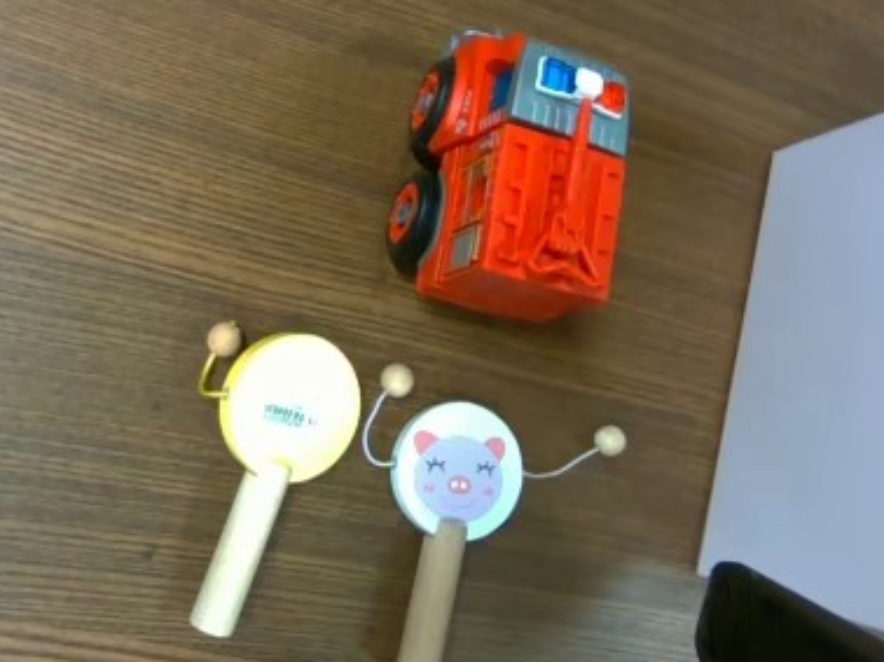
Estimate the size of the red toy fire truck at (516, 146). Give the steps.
Real size ≈ 8.7 cm
Opposite edges: (489, 313), (534, 41)
Size in pixels = √((534 − 489)² + (313 − 41)²) = 276 px
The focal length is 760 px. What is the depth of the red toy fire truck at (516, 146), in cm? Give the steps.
Distance from the camera = focal length × real size ÷ size in pixels = 760 × 8.7 ÷ 276 = 24.0 cm
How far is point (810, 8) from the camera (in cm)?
35.6
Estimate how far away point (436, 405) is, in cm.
27.5
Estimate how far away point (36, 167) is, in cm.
25.2
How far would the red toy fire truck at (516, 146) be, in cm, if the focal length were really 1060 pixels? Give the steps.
Distance from the camera = focal length × real size ÷ size in pixels = 1060 × 8.7 ÷ 276 = 33.4 cm
